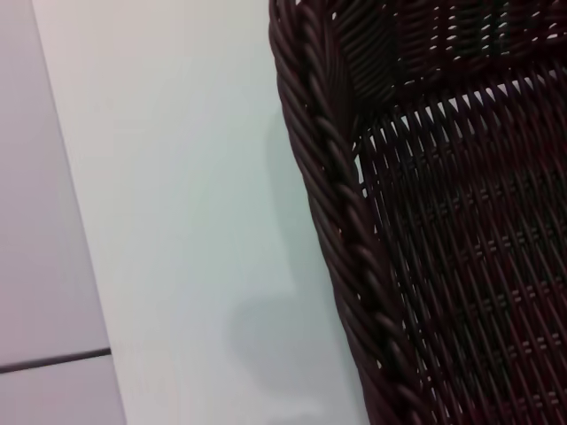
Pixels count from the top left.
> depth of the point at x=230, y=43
0.382 m
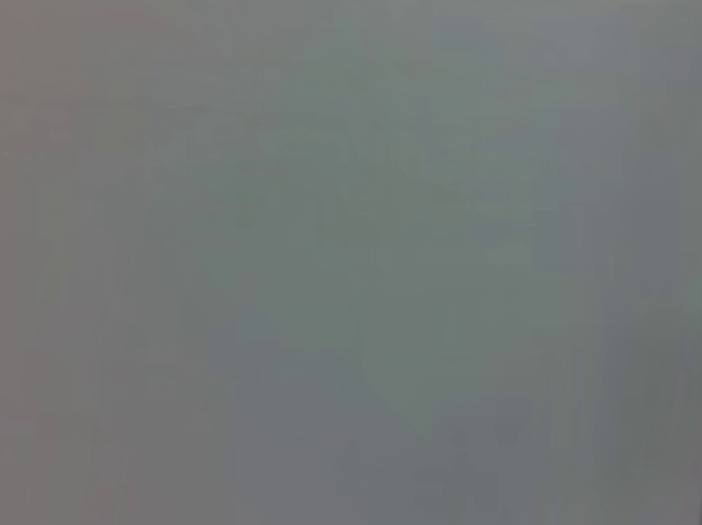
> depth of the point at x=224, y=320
0.278 m
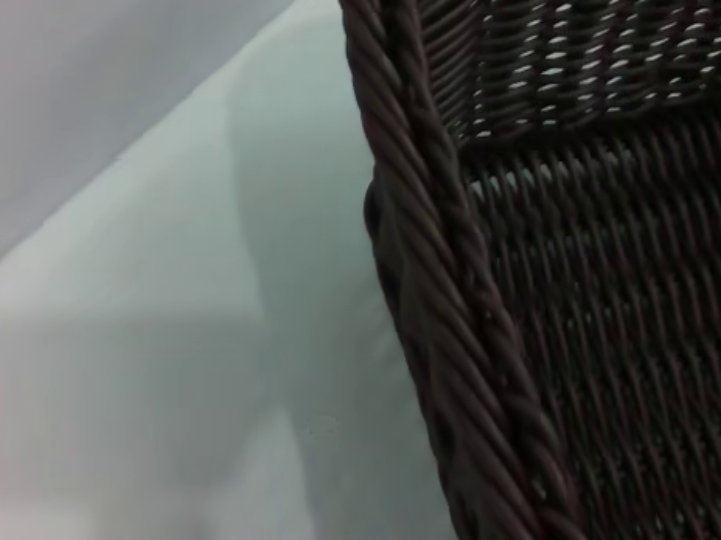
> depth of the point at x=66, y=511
0.301 m
